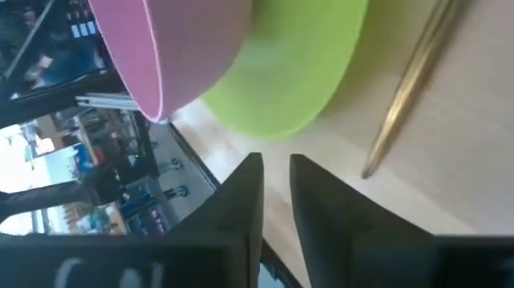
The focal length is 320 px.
The left/right displacement of the slim gold utensil near [424, 63] relative to the tool tip is 55 millimetres right.
Along where the gripper points, the separation between its tips and the slim gold utensil near [424, 63] is 21 millimetres.
Aiming the end effector at the slim gold utensil near [424, 63] requires, in the camera image, a move up.
